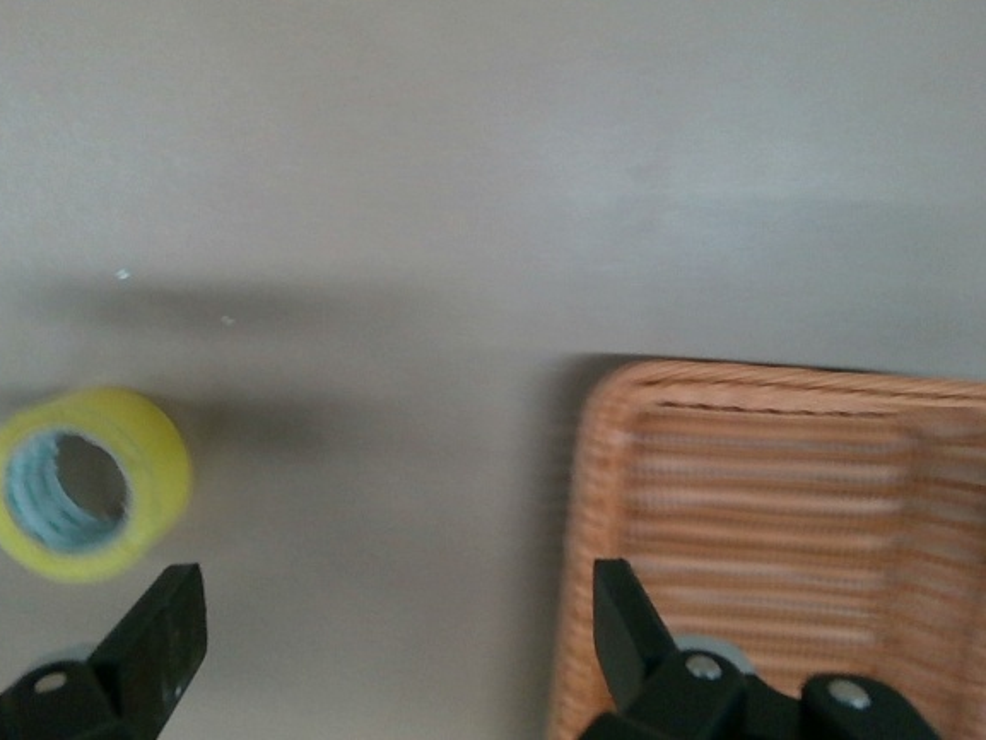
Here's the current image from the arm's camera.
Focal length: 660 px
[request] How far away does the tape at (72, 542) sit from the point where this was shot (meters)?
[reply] 0.376
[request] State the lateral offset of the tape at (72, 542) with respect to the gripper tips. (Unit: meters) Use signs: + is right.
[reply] -0.200
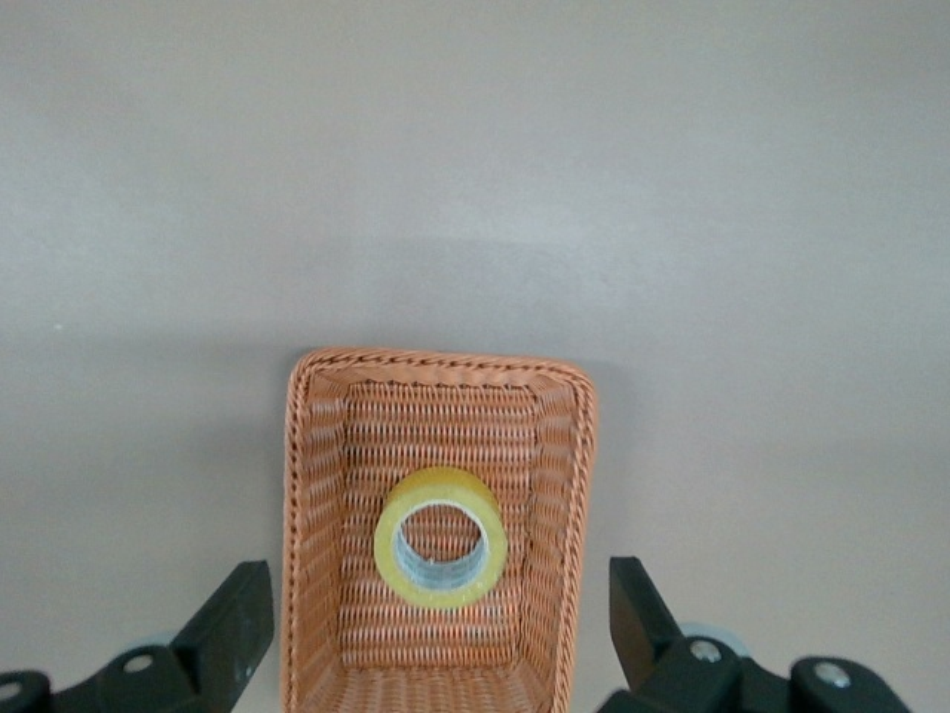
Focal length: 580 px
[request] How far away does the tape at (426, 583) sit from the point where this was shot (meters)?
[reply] 0.496
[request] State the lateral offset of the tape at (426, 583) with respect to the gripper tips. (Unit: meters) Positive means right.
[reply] -0.031
